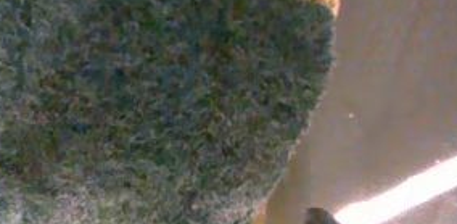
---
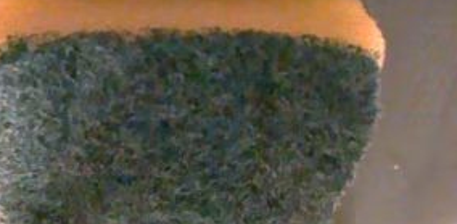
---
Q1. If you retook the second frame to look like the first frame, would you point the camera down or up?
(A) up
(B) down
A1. B

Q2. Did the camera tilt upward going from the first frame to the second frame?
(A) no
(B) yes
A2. B

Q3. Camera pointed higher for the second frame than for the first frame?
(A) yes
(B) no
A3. A

